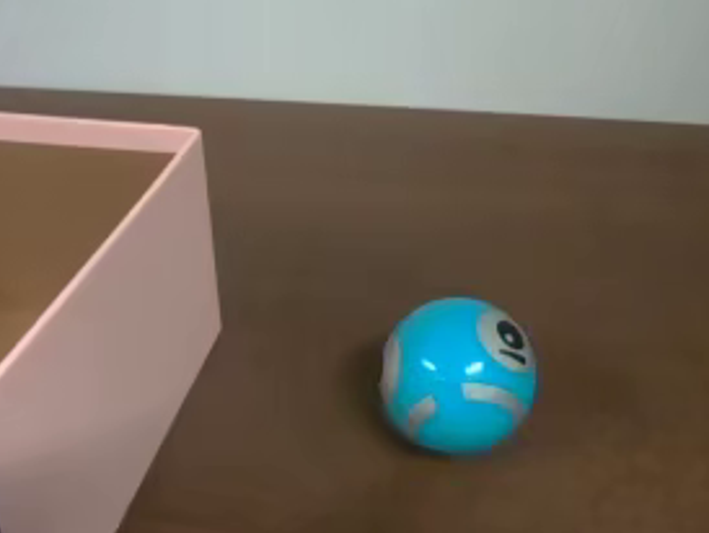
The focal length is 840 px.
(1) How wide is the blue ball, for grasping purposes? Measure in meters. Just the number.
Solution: 0.056
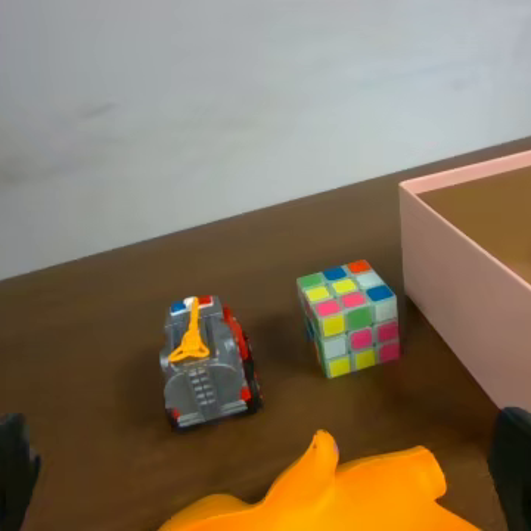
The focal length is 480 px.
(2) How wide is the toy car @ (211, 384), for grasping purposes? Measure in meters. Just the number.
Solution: 0.061
